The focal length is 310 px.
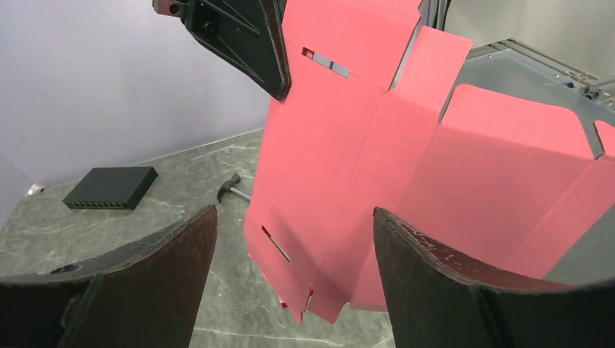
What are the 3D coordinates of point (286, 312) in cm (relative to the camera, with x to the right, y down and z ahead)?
(-2.6, 18.1, 41.4)

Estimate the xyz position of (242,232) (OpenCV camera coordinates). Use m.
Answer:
(-0.107, 0.094, 0.524)

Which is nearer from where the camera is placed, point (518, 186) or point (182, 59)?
point (518, 186)

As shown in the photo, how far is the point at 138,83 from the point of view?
0.662 m

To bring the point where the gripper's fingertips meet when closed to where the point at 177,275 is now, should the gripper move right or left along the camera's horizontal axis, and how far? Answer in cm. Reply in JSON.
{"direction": "left", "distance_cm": 3.7}

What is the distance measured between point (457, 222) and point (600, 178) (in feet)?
0.180

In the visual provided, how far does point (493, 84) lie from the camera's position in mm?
720

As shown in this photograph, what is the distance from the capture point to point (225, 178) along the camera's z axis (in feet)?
2.073

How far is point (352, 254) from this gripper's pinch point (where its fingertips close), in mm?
45

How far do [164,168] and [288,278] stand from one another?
0.570m

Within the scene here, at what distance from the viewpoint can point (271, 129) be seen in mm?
194

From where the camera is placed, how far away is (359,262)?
0.169m

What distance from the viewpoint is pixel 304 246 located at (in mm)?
197

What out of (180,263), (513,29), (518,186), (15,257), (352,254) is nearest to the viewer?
(180,263)

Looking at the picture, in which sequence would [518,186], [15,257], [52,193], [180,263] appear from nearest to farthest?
[180,263], [518,186], [15,257], [52,193]

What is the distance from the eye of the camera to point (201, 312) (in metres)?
0.432

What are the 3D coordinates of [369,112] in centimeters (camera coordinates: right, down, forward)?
(2.8, -2.9, 14.0)

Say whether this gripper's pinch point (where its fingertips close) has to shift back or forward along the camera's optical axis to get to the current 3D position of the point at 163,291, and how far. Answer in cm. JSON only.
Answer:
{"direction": "back", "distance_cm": 5.6}

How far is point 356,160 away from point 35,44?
71.8 centimetres

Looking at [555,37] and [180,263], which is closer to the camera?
[180,263]

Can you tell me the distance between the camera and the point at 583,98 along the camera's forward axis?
0.627 meters

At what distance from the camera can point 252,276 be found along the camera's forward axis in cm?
46.0

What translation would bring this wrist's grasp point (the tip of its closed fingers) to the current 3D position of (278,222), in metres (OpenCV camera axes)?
(-0.013, 0.014, 0.063)

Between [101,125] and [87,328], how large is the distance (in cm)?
78.1

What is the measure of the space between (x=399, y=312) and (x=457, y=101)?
8.5 cm

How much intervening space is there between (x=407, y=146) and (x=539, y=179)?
2.13 inches

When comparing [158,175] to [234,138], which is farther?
[234,138]
